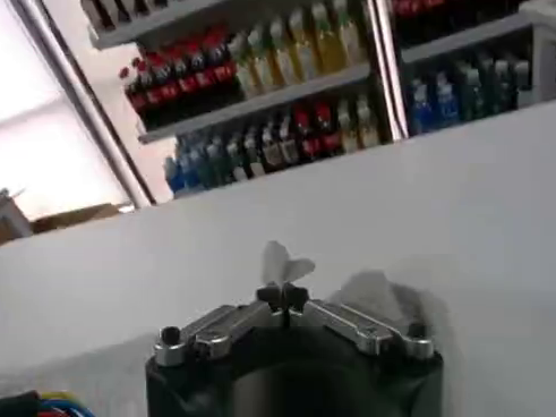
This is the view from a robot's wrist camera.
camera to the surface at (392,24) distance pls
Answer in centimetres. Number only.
105.9

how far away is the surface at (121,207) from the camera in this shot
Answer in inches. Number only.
95.6

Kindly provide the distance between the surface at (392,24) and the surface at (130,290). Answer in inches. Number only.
39.1

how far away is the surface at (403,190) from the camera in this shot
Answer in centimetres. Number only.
45.2

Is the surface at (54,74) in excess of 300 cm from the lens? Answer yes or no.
No

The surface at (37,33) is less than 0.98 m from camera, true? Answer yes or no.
No

